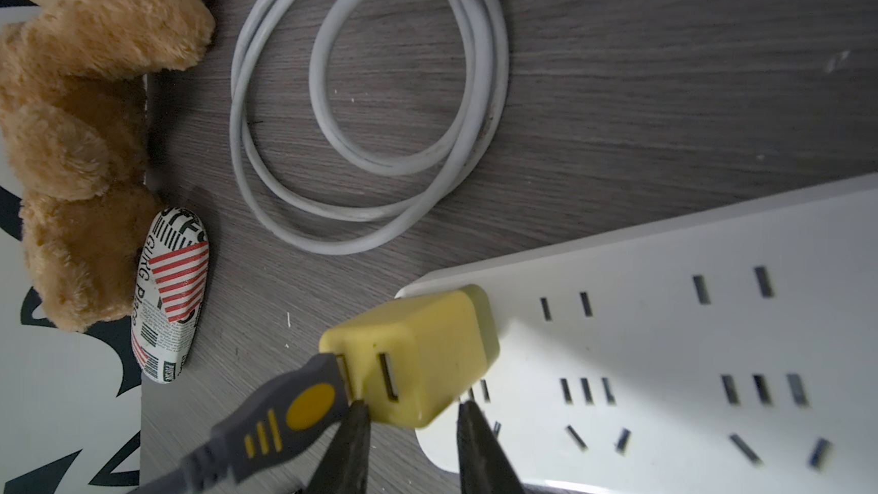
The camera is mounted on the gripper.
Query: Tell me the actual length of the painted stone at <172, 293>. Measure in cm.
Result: about 15.2 cm
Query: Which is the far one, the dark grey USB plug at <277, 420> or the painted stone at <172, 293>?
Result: the painted stone
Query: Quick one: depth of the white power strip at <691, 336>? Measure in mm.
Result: about 92 mm
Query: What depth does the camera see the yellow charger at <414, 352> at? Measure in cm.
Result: about 8.7 cm
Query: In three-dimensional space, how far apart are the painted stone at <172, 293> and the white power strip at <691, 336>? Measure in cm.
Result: about 32.3 cm
